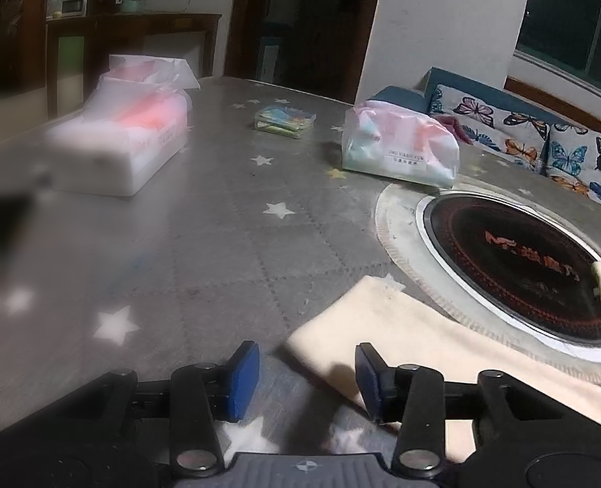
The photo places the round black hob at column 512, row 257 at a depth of 32 centimeters.
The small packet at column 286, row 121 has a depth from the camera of 45 centimeters.
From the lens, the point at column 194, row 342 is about 18 centimeters away.
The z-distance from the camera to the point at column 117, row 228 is 24 centimeters.
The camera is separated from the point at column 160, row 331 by 18 centimeters.
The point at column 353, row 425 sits 15 centimeters from the camera.
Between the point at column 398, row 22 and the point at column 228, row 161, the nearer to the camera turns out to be the point at column 228, row 161.
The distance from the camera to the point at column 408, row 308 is 21 centimeters.
